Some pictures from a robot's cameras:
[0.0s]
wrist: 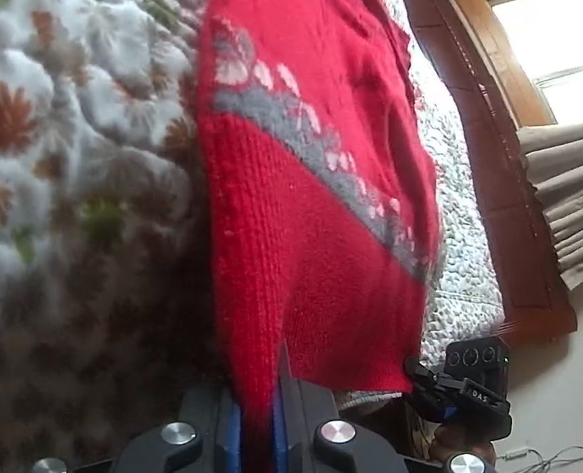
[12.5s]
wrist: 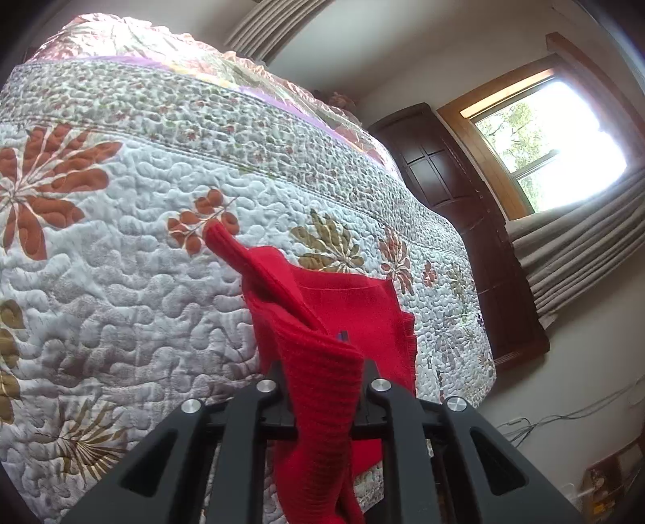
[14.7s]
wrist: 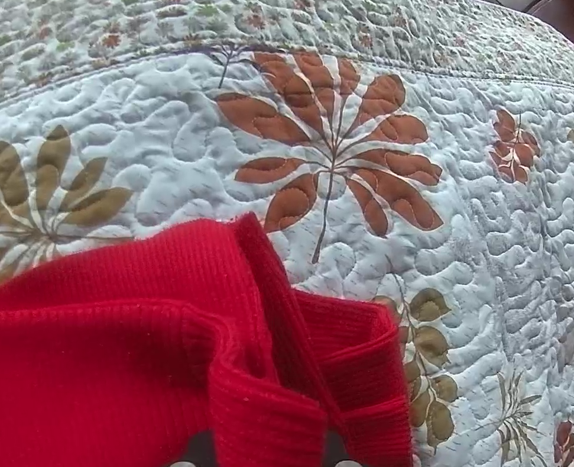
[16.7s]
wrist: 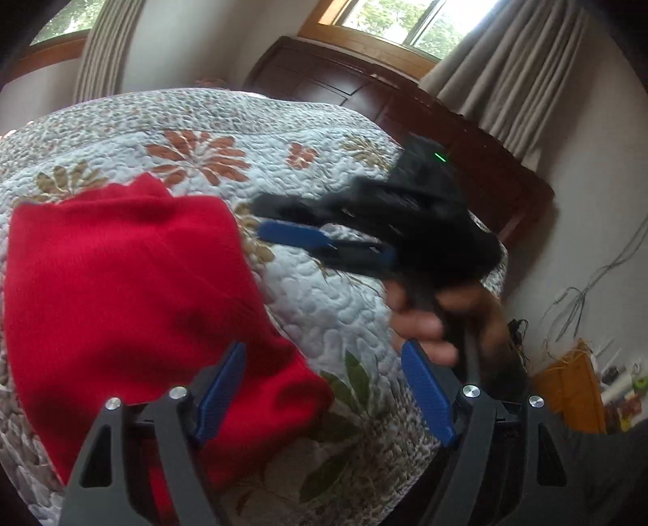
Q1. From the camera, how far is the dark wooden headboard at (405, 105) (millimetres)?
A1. 879

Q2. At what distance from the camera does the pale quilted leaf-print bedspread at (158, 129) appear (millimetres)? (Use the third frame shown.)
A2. 190

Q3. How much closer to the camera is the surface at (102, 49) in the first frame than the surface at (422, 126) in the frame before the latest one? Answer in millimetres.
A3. 180

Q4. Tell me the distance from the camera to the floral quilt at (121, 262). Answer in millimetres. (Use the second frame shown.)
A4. 161

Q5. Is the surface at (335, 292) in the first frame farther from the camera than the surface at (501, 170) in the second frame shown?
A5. No

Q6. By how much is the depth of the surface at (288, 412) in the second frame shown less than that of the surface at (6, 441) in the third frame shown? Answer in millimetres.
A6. 21

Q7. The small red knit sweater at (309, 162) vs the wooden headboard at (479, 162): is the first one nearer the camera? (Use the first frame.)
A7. Yes

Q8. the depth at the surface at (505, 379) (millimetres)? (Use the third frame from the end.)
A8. 1058

